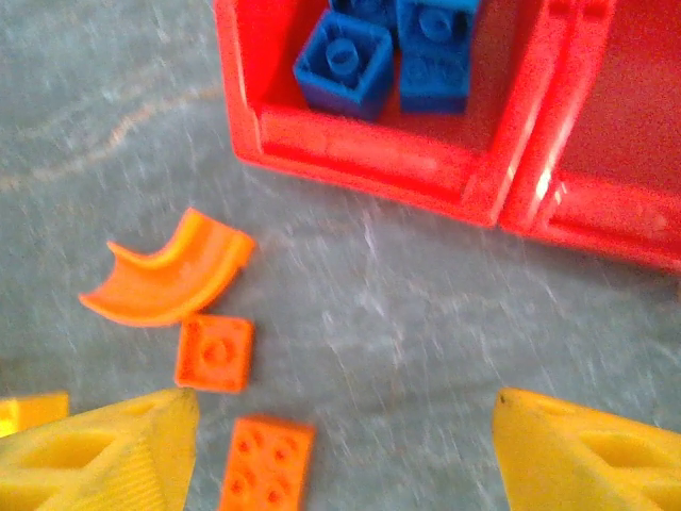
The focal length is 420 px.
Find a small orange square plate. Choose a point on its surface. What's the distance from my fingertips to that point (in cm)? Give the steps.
Where the fingertips would meet: at (346, 408), depth ~ 9.3 cm
Small orange square plate: at (215, 352), depth ~ 19.4 cm
Ahead = object depth - fingertip depth = 19.4 - 9.3 = 10.1 cm
Right of the fingertips ~ -6.1 cm
Down from the fingertips ~ 1.2 cm
Total distance = sqrt(ahead**2 + right**2 + down**2) = sqrt(10.1**2 + (-6.1)**2 + 1.2**2) = 11.9 cm
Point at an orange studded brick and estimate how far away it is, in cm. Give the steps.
Pixel: (266, 465)
Edges: (227, 461), (307, 475)
Apparent size = sqrt((307 - 227)**2 + (475 - 461)**2) = 81 px
Physical size ~ 3.4 cm
Distance from the camera = focal length * physical size / apparent size = 420 * 3.4 / 81 = 17.6 cm
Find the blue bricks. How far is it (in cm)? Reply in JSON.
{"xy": [349, 59], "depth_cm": 18.0}
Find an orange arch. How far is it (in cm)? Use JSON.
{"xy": [170, 272], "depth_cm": 20.3}
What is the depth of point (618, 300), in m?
0.18
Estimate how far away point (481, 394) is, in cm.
18.0
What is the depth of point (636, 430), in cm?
7.0
